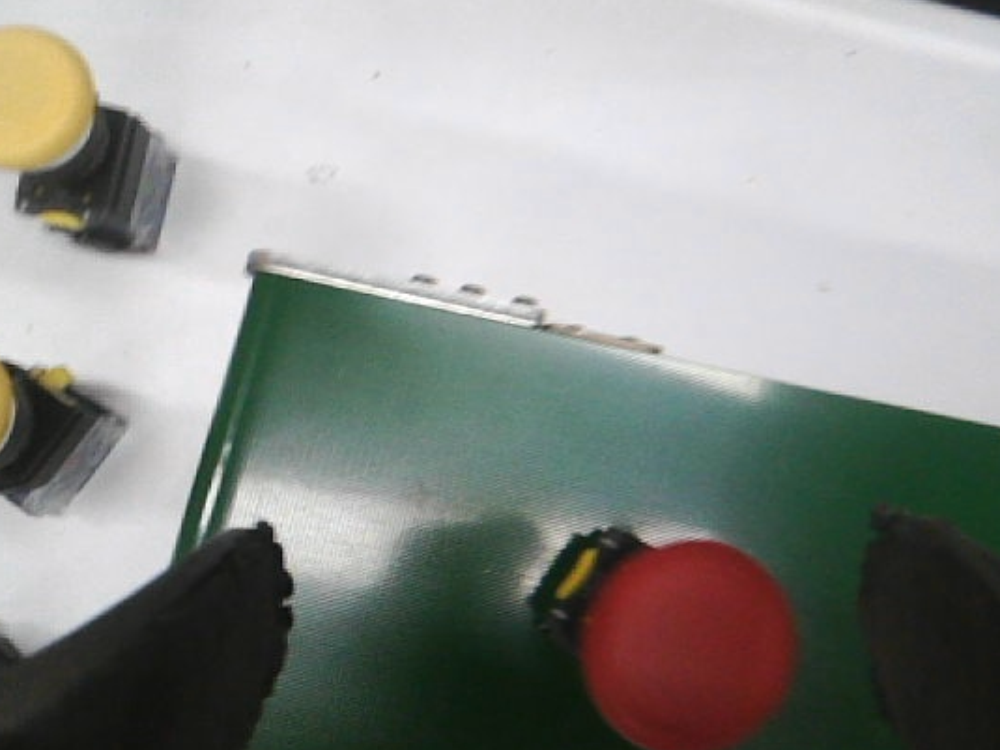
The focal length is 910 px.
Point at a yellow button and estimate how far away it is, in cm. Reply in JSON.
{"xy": [34, 85], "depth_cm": 23.8}
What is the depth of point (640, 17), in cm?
33.7
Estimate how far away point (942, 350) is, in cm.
32.2
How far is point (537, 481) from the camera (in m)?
0.237
